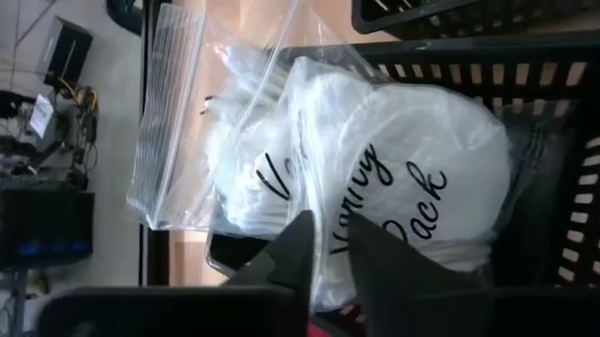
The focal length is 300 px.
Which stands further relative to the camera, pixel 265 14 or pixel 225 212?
pixel 265 14

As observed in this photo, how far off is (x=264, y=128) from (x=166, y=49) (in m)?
0.220

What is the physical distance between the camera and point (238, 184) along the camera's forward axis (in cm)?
12.9

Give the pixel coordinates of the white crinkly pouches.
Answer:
[394, 178]

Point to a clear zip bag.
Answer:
[180, 122]

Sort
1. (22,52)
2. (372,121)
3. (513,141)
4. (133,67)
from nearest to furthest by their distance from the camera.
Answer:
(372,121), (513,141), (133,67), (22,52)

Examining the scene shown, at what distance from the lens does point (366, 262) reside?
8.1 cm

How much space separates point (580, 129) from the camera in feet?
0.369

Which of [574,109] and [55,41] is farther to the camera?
[55,41]

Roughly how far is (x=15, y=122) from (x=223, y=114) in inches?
135.85

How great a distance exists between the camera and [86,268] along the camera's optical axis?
216.8cm

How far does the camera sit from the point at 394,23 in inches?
4.49

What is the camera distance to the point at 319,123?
0.352 feet

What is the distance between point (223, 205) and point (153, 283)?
165 mm

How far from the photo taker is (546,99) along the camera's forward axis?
11.0 centimetres

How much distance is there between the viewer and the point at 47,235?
1994mm

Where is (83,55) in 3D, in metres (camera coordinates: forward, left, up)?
(2.450, 1.784, 0.944)

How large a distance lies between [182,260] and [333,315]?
0.583 feet

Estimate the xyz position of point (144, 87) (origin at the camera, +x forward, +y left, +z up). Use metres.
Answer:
(0.288, 0.151, 0.080)
